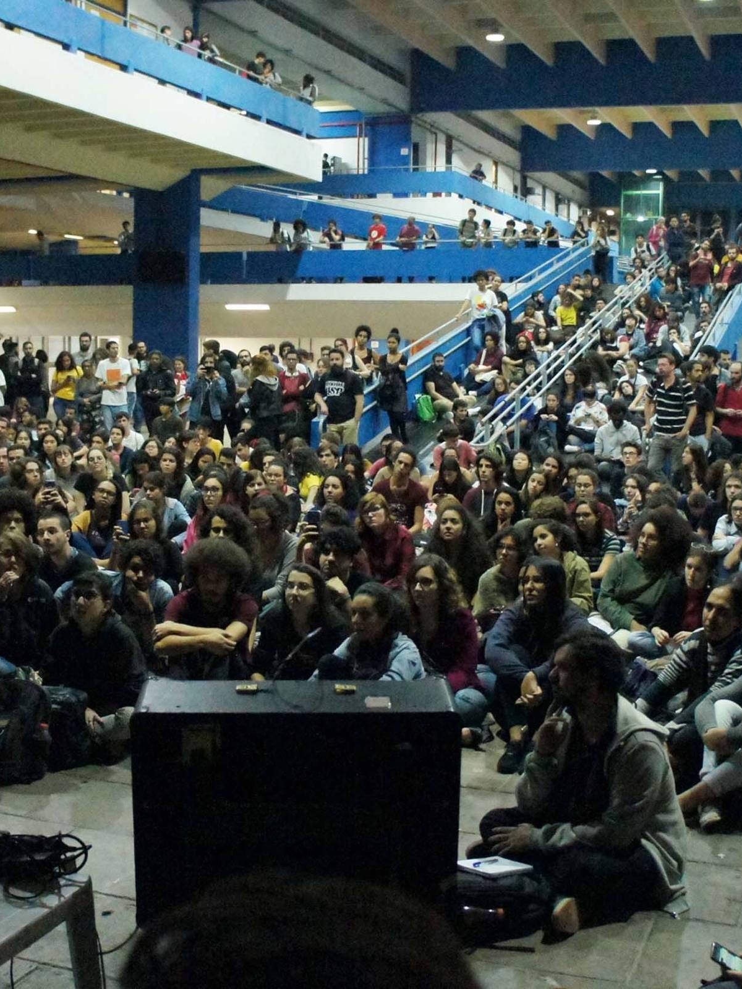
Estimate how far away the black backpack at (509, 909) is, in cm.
407.8
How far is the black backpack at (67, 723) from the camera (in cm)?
571.1
